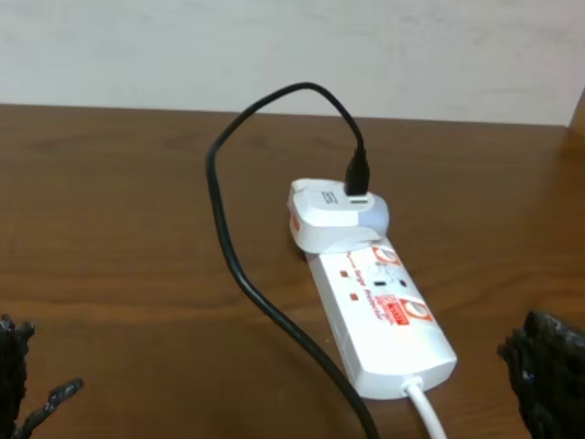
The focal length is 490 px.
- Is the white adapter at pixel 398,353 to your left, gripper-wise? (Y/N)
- N.
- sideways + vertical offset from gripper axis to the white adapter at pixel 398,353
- To line the gripper up with the white adapter at pixel 398,353 in its own frame, it should move 3.2 inches right and 5.3 inches down.
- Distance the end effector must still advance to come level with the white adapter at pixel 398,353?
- The gripper's remaining advance to be level with the white adapter at pixel 398,353 is 5.7 inches.
